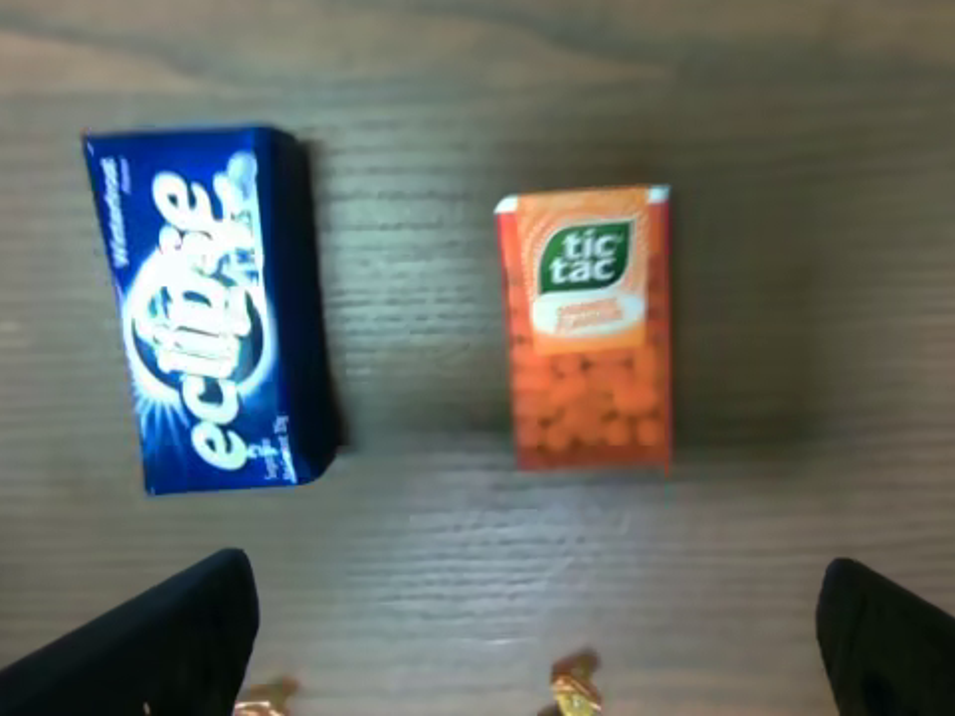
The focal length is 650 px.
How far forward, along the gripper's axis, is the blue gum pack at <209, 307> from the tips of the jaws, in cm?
5.5
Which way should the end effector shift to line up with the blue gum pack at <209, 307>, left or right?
left
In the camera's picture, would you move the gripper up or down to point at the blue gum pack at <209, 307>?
up
